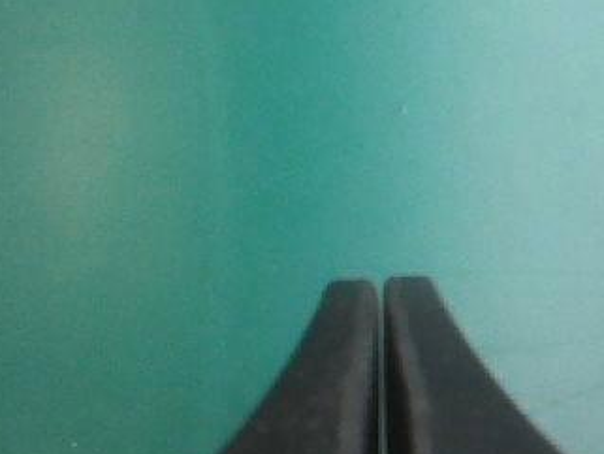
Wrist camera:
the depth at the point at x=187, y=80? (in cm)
Around 39.3 cm
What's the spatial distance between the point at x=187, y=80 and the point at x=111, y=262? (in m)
Around 0.084 m
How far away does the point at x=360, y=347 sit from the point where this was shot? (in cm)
Around 9.9 cm
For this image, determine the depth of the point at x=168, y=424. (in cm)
Around 33.7 cm
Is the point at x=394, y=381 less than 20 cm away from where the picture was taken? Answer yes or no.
Yes
